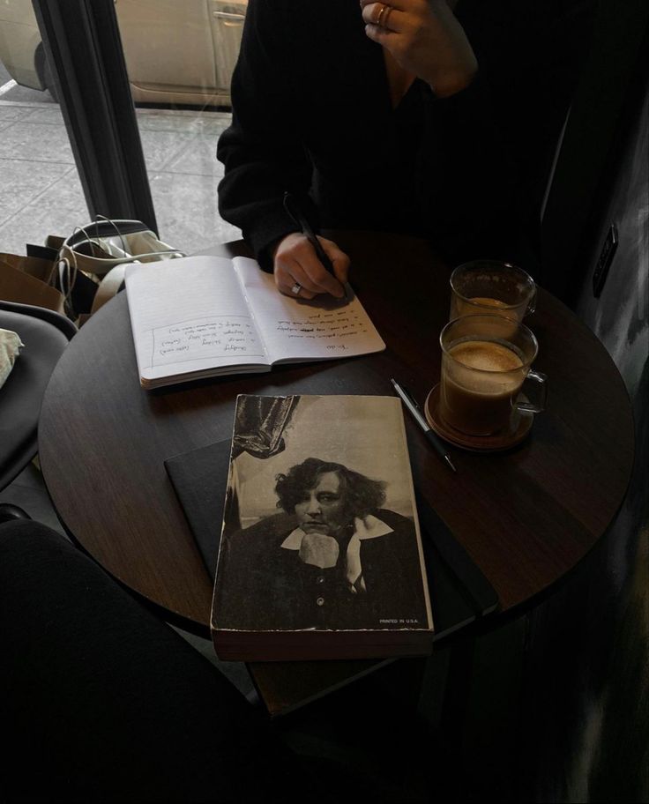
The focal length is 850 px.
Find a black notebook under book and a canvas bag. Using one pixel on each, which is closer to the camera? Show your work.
Black notebook under book: pixel (437, 539), depth: about 59.7 cm
Canvas bag: pixel (104, 256), depth: about 126.5 cm
Depths: 59.7 < 126.5
Closer to the camera: black notebook under book
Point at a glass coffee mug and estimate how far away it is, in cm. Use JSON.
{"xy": [487, 374], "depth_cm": 63.5}
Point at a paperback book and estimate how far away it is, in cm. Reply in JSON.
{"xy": [319, 535], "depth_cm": 57.9}
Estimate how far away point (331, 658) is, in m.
0.55
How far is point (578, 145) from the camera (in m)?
1.25
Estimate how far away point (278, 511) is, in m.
0.59
